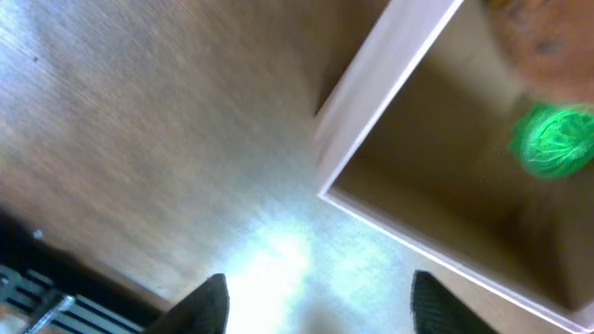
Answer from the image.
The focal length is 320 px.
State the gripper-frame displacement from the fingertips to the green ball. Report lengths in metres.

0.166 to the right; 0.007 up; 0.133 forward

